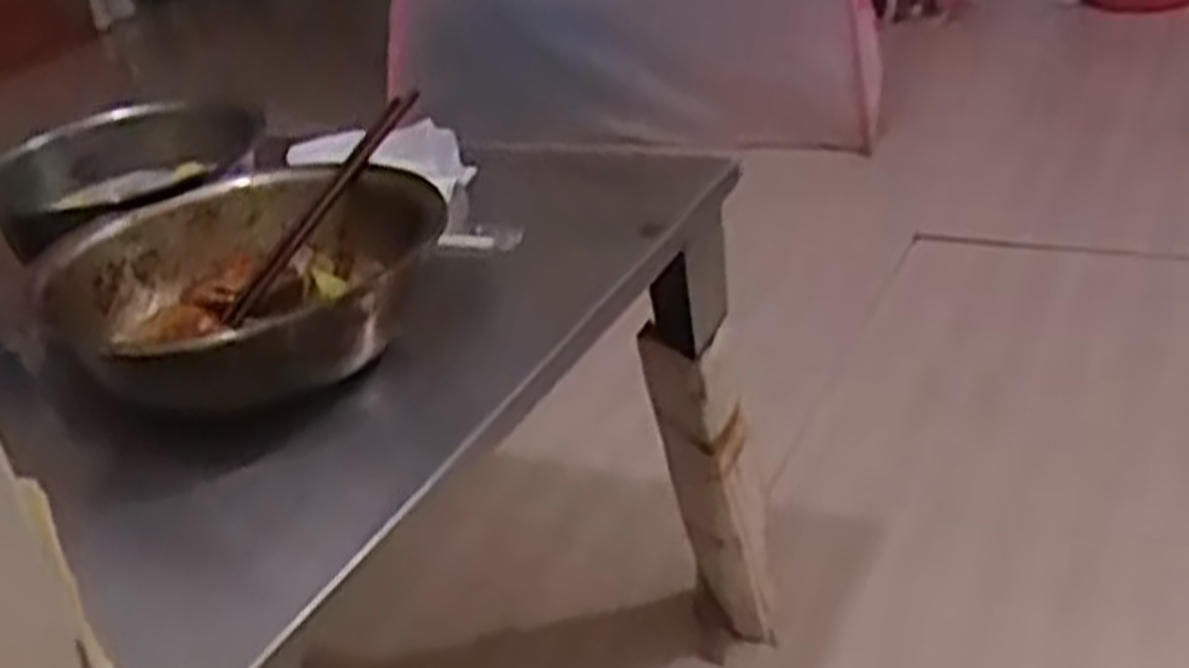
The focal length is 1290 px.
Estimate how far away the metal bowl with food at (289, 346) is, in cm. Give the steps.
Opposite edges: (39, 333), (448, 206)
True size ≈ 26.6 cm
Size in pixels = √((448 − 39)² + (333 − 206)²) = 428 px
Depth = focal length × true size ÷ size in pixels = 1290 × 26.6 ÷ 428 = 80.2 cm
